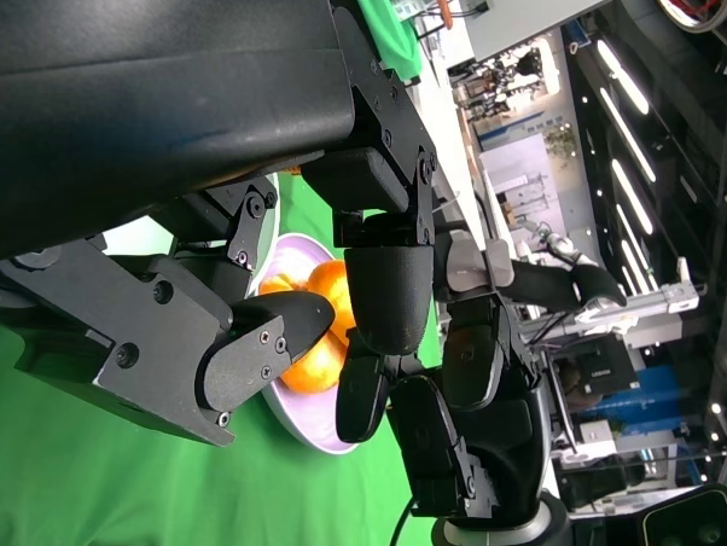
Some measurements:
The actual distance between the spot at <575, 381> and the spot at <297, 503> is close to 116 inches.
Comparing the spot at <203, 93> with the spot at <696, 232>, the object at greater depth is the spot at <696, 232>.
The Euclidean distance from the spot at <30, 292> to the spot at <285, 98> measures 2 inches.
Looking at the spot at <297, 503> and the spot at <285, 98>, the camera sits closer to the spot at <285, 98>.
